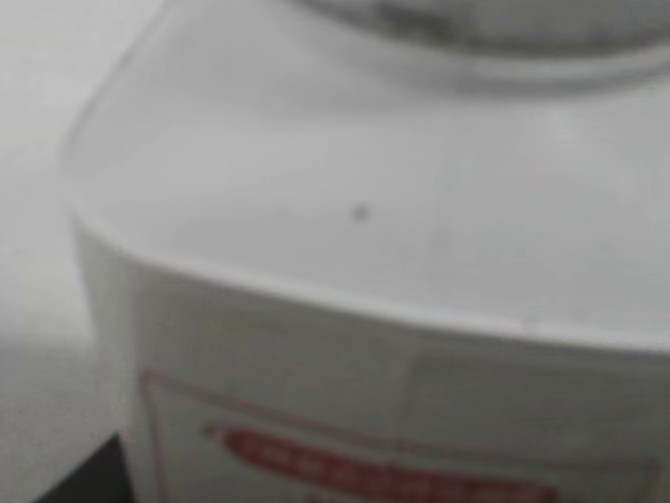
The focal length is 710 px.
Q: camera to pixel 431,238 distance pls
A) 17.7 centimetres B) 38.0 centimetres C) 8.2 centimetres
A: A)
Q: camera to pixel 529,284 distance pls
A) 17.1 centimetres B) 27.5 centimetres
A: A)
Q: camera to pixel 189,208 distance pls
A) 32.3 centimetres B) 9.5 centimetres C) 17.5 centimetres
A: C)
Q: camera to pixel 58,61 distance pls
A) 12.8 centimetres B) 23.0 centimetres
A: B)
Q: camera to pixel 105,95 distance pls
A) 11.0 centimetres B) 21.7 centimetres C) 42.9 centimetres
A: B)
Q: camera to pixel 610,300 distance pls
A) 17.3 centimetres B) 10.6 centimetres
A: A)
